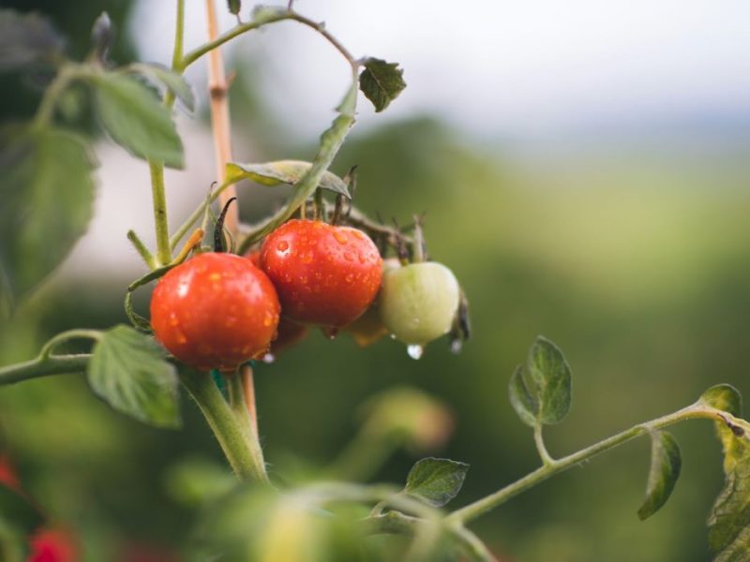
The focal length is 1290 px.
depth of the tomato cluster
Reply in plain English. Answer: Looks like 432 millimeters.
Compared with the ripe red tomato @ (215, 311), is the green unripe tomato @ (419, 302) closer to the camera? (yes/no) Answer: No.
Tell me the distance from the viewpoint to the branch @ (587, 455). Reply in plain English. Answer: The camera is 391 millimeters from the branch @ (587, 455).
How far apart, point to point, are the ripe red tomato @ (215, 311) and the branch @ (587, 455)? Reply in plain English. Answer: Somewhere around 122 millimeters.
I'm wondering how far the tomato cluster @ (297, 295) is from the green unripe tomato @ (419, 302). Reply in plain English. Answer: Looks like 53 millimeters.
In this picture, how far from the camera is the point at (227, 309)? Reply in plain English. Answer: The depth is 401 millimeters.
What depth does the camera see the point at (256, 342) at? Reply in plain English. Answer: Depth: 409 millimeters.
